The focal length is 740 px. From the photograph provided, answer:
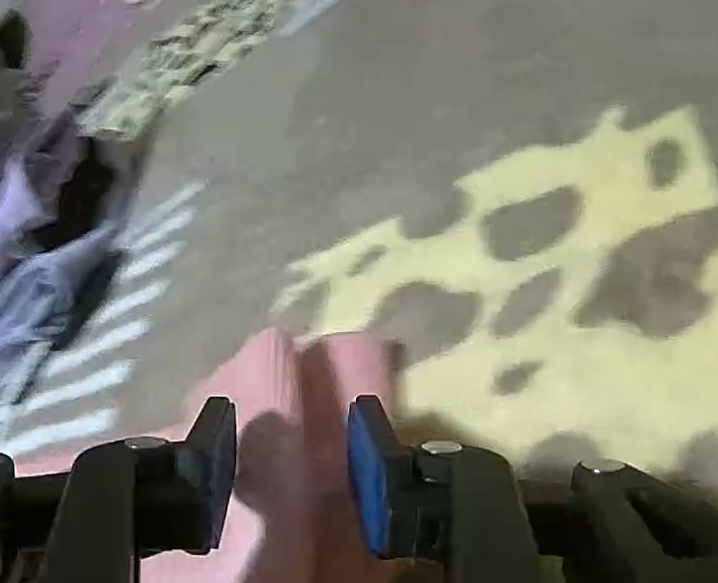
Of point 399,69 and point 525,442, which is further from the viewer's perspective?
point 399,69

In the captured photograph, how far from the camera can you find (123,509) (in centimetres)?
7.7

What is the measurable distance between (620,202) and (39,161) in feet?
1.115

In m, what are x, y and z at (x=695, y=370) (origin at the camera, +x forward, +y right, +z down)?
(0.130, 0.063, 0.015)

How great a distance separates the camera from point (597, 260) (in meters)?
0.164

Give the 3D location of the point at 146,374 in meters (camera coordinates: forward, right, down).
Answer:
(0.272, -0.080, 0.032)

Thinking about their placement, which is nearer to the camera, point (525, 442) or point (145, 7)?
point (525, 442)

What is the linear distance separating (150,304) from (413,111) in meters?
0.138

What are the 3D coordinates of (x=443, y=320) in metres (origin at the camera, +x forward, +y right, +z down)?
(0.188, 0.021, 0.007)

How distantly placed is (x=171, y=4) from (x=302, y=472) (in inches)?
37.58

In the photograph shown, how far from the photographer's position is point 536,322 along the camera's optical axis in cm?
16.6

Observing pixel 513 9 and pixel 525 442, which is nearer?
pixel 525 442

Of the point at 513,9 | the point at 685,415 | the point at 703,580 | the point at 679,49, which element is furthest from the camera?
the point at 513,9

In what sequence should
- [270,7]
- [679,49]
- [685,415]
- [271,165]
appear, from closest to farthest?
[685,415], [679,49], [271,165], [270,7]

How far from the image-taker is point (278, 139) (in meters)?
0.338

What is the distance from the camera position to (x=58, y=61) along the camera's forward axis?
136.3cm

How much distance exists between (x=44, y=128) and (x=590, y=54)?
1.070ft

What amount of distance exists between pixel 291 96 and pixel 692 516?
0.319 metres

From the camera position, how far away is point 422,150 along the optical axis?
247 mm

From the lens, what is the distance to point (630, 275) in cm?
15.4

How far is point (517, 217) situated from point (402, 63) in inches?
5.40

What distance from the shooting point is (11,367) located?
0.385 metres

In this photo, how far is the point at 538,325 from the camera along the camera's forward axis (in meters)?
0.164
